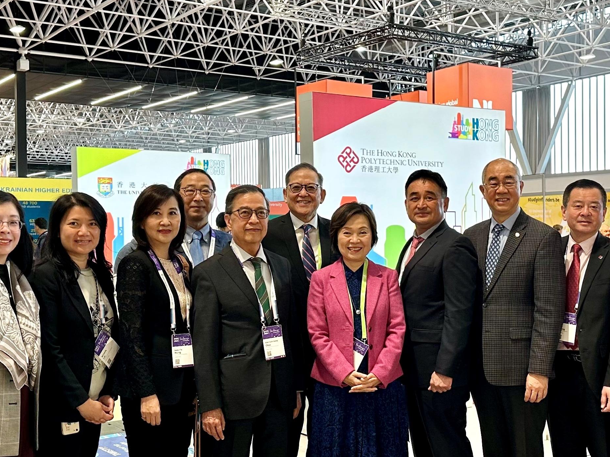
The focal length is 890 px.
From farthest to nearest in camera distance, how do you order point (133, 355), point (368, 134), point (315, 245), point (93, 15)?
point (93, 15) > point (368, 134) > point (315, 245) > point (133, 355)

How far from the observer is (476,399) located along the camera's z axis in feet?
12.5

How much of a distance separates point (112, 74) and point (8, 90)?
266 cm

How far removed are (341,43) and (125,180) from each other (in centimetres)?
937

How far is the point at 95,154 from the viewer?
11.2 metres

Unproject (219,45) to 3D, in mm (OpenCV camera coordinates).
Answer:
(-1991, -4307, 21355)

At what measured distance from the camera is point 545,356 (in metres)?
3.58

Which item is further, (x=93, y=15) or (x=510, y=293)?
(x=93, y=15)

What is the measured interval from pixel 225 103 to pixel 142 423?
23.9m

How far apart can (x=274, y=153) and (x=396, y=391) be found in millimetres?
33654

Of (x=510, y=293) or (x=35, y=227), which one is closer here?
(x=510, y=293)

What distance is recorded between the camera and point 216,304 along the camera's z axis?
347 cm

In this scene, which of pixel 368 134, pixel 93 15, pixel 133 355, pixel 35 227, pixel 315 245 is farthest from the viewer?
pixel 93 15

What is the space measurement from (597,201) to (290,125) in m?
28.3

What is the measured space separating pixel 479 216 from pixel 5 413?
5.83 m

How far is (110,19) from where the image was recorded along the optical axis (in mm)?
19770

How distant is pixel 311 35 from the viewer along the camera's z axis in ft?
70.6

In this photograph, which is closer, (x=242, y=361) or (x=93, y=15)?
(x=242, y=361)

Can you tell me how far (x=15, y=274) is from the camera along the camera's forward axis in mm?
3082

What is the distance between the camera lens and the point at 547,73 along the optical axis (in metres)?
25.9

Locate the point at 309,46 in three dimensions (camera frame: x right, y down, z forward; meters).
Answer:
(0.12, -4.14, 20.53)

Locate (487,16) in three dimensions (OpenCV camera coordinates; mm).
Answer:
(4042, -4697, 19666)

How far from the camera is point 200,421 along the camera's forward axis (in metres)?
3.46
